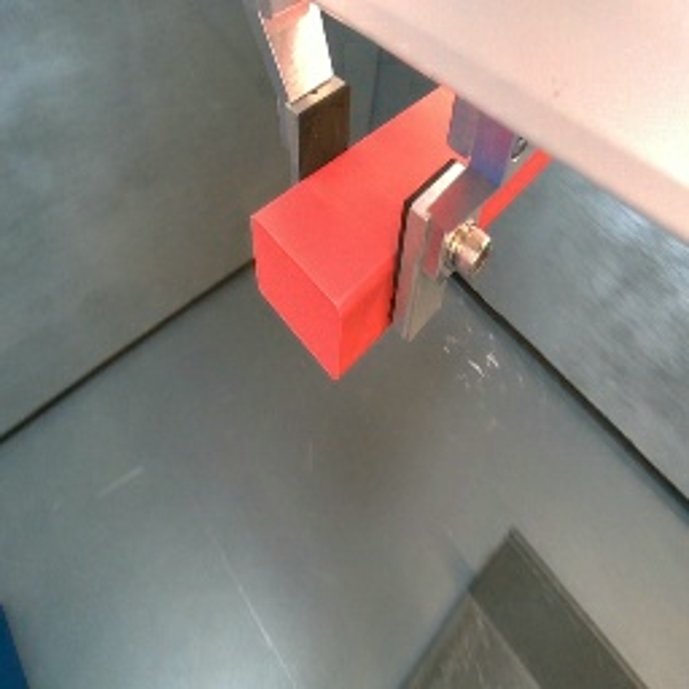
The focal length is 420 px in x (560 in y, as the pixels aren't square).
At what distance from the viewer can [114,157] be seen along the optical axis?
0.966 feet

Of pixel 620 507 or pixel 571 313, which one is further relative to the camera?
pixel 571 313

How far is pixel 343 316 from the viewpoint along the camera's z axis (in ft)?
0.363

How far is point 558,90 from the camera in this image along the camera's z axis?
0.206ft

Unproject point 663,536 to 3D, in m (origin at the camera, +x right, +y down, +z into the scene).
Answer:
(0.217, 0.094, 0.277)

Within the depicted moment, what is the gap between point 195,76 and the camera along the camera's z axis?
31.7 centimetres

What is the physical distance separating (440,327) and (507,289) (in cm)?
5.9

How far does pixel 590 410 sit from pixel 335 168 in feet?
0.905

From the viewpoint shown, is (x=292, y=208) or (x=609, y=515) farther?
(x=609, y=515)

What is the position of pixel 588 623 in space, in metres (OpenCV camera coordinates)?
(0.131, 0.108, 0.217)

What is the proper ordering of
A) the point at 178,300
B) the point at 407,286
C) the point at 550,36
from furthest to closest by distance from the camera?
the point at 178,300 > the point at 407,286 > the point at 550,36

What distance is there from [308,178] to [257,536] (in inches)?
7.36

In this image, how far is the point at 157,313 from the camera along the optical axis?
32.0cm

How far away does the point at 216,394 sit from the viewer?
1.002 ft

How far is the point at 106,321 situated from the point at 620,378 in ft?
1.218

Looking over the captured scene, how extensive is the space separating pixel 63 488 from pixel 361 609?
198 mm

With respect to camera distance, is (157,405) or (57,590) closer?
(57,590)

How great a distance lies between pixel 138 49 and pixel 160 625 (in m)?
0.286

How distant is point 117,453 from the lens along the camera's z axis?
281 millimetres

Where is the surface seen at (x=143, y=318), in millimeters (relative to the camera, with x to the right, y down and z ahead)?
(-144, -16, 315)

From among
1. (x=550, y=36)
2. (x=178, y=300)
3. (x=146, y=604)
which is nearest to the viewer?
(x=550, y=36)

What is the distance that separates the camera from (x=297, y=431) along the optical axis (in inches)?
11.67

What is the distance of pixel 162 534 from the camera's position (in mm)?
260
